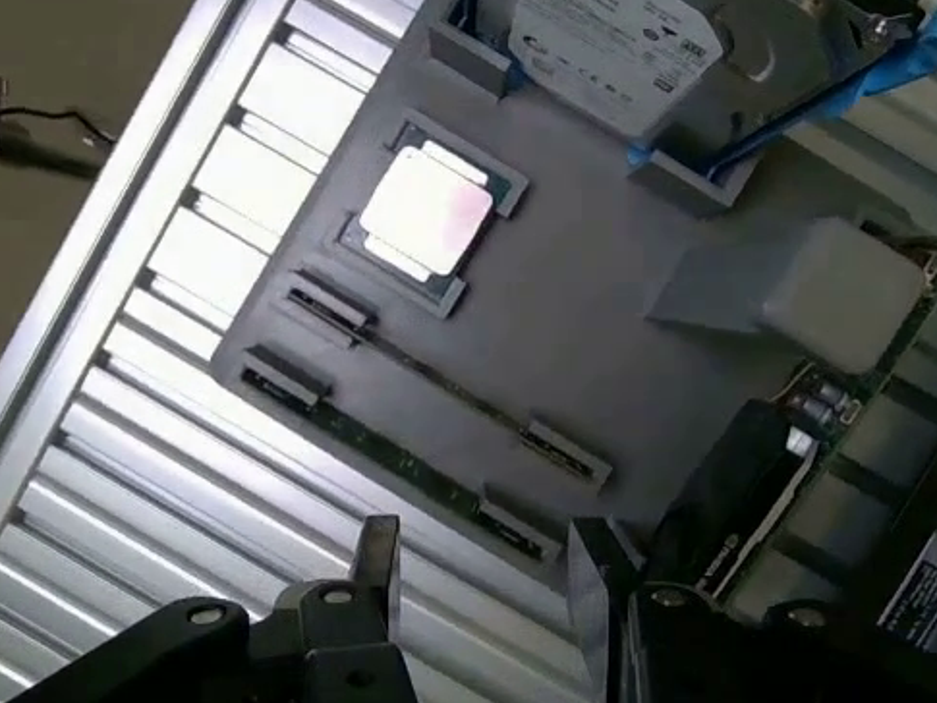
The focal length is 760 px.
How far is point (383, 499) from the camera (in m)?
0.33
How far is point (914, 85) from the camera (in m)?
0.31
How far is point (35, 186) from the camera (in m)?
1.22
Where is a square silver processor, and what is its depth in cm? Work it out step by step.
Location: (424, 215)
Opposite edges: (394, 265), (459, 158)
Span in pixels = √((459 − 394)² + (265 − 158)²) = 125 px
Actual span ≈ 4.9 cm
Depth = focal length × actual span / span in pixels = 760 × 4.9 / 125 = 29.8 cm
